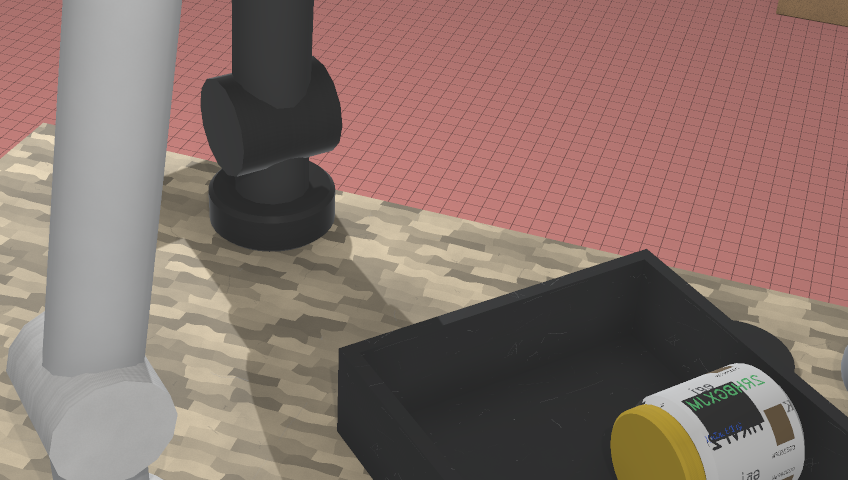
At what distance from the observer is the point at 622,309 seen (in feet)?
3.274

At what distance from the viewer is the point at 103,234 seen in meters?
0.657

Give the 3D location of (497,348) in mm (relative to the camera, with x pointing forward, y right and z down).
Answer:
(946, 53, 78)

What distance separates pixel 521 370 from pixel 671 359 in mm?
113

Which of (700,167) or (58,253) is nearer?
(58,253)

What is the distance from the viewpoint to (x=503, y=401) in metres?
0.950

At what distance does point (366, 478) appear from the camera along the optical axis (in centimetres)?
88.4

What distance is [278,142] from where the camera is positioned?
104.0 centimetres

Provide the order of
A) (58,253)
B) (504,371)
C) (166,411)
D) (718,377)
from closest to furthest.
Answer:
(58,253) → (166,411) → (718,377) → (504,371)

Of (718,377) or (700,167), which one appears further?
(700,167)

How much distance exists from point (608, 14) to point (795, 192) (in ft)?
2.953

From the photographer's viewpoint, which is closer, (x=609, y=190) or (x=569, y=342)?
(x=569, y=342)

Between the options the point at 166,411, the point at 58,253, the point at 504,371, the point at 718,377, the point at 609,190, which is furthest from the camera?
the point at 609,190

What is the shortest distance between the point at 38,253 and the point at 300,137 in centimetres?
23.6

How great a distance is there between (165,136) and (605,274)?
0.412 m

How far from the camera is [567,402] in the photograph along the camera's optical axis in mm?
952

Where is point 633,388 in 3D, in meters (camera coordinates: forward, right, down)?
(0.969, 0.154, 0.109)

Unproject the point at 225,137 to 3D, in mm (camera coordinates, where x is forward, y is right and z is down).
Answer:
(1052, -158, -82)

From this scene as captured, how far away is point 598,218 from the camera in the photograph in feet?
8.842

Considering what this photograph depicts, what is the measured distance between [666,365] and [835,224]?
1861mm

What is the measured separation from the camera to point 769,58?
333.7 cm

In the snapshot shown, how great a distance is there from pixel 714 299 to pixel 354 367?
0.351 metres

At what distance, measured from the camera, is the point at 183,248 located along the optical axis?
1.089 meters
